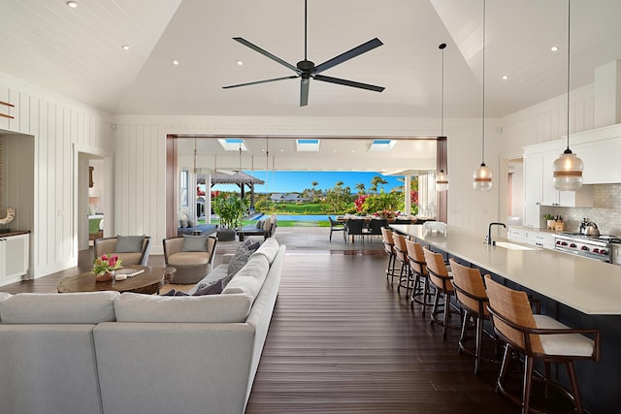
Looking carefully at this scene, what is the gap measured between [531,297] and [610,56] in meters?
4.35

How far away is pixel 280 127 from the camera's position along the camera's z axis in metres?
8.11

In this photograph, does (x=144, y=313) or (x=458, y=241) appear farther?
(x=458, y=241)

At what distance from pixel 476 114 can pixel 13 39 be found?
8.51m

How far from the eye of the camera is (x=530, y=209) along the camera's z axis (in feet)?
21.2

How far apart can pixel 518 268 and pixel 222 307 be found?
2.27m

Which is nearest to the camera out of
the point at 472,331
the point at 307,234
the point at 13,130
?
the point at 472,331

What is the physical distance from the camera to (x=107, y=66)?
604cm

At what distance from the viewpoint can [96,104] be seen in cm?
719

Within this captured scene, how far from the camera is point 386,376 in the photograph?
2.64 metres

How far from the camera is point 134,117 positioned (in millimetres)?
7945

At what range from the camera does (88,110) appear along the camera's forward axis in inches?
279

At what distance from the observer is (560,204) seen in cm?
570

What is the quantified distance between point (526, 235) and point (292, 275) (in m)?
4.31

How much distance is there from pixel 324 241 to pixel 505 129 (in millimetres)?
5456

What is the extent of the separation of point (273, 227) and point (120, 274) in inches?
234

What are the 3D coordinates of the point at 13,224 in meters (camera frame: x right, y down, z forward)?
(-4.95, 0.29, 5.73)

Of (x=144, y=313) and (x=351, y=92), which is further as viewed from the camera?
(x=351, y=92)

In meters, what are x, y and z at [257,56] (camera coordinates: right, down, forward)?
(-0.95, -2.69, 6.17)

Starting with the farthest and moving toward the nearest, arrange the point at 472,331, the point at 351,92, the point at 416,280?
the point at 351,92 → the point at 416,280 → the point at 472,331

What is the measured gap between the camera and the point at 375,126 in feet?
26.7

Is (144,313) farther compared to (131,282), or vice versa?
(131,282)

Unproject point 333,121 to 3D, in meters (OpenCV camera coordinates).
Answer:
(0.54, -2.02, 8.15)
